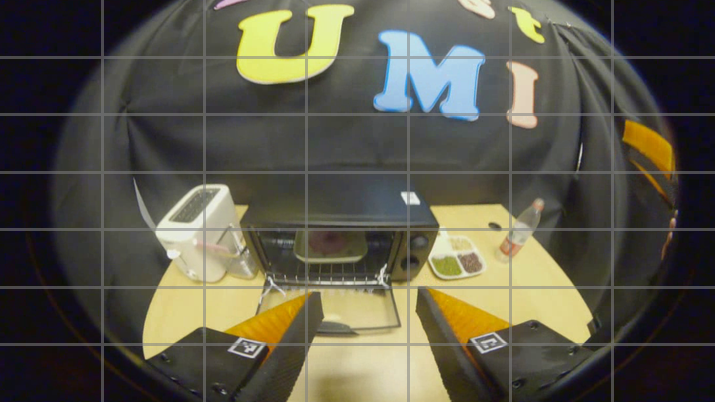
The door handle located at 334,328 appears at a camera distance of 31 cm.
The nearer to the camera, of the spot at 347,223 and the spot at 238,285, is the spot at 347,223.
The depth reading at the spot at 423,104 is 53 cm.
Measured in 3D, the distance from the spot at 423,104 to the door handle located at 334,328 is 66 cm.
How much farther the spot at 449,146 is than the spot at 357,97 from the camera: 10 cm.
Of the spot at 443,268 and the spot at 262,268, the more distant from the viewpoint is the spot at 443,268.
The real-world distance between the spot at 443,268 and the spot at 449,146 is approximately 42 cm.
